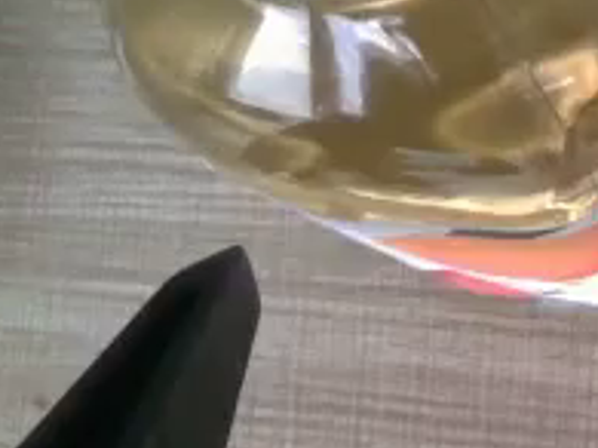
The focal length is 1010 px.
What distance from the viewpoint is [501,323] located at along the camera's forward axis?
243 millimetres

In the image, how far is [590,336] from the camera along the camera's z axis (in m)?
0.235

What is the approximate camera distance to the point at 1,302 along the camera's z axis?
287mm

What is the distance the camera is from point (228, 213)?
0.888 feet

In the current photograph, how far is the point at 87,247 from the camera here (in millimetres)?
282

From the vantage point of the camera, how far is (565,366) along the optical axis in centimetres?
23.6
